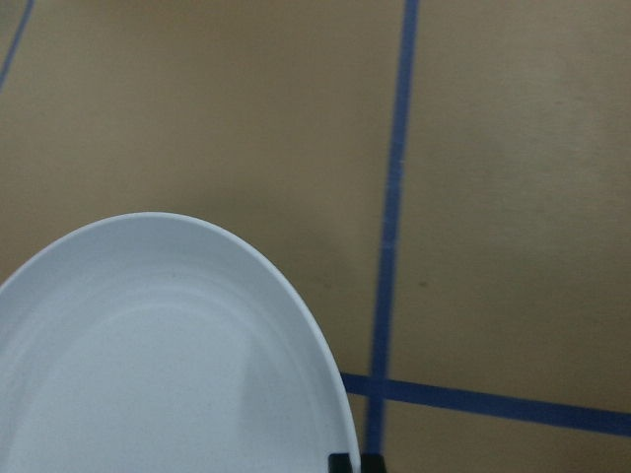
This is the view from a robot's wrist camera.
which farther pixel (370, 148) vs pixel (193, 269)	pixel (370, 148)
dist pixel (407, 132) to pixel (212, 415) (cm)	20
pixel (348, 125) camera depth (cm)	30
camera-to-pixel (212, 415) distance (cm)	21
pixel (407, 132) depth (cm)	29
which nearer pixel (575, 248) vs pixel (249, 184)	pixel (575, 248)
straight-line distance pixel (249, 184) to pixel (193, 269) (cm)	10
